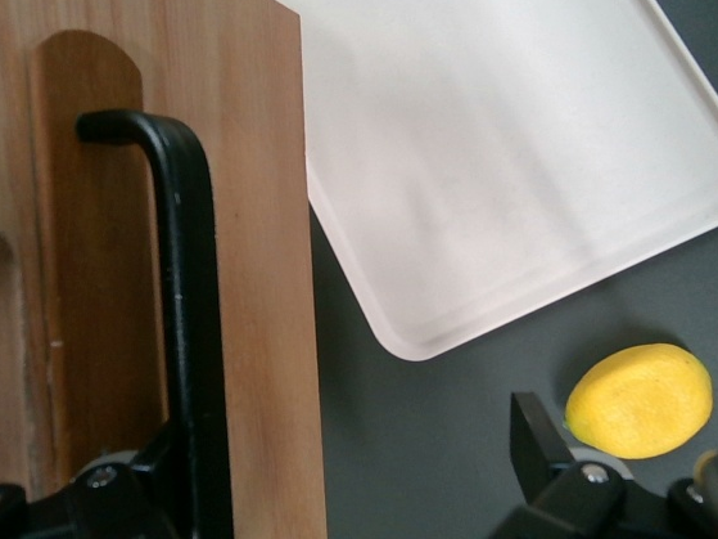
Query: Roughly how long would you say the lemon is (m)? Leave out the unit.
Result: 0.082
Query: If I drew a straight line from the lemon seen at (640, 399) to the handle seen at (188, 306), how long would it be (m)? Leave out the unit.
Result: 0.256
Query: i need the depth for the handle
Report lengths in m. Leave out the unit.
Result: 0.117
